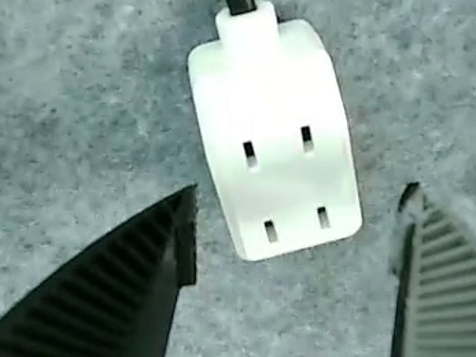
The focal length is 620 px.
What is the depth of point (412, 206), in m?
0.119
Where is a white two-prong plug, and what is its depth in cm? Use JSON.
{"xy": [270, 111], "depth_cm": 12.2}
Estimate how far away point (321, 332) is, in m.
0.182
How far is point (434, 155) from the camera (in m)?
0.152
